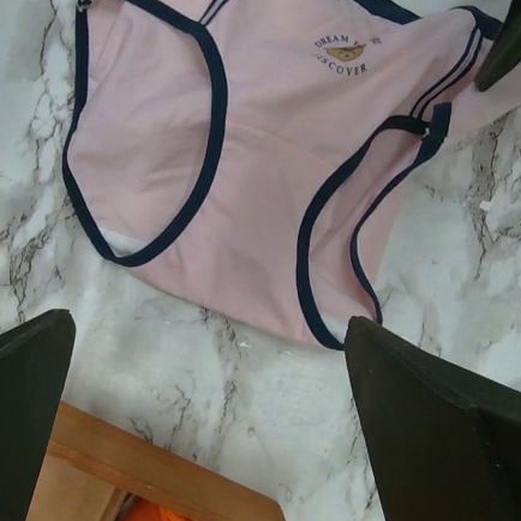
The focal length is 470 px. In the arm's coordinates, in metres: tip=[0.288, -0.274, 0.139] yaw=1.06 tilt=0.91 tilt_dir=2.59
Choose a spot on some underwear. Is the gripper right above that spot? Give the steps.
Underwear: at (257, 113)
Spot straight below the gripper: (203, 309)
Error right in the picture ≈ 0.030 m
Error up in the picture ≈ 0.108 m
Picture right, in the arm's axes = (cos(yaw), sin(yaw)) = (cos(1.06), sin(1.06)) = (0.489, 0.872)
Picture up, in the arm's axes = (-sin(yaw), cos(yaw)) = (-0.872, 0.489)
Move = error right × picture right + error up × picture up = 0.030 × (0.489, 0.872) + 0.108 × (-0.872, 0.489) = (-0.080, 0.079) m
Goal = tip + move = (0.288, -0.274) + (-0.080, 0.079) = (0.208, -0.195) m
Distance to move = √((-0.080)² + 0.079²) = 0.112 m
Lined up (within 0.02 m)? 0.112 ≥ 0.02, so no
